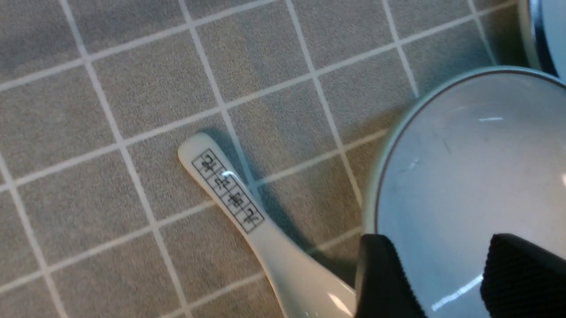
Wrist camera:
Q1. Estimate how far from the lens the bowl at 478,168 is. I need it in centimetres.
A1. Around 20.6 centimetres.

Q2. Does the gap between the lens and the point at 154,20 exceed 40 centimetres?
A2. No.

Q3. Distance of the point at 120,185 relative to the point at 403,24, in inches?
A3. About 6.1 inches.

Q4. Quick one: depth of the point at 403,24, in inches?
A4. That's 7.8 inches.

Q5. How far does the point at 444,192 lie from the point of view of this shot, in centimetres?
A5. About 20.2 centimetres from the camera.

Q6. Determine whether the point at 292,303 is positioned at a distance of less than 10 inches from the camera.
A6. Yes.

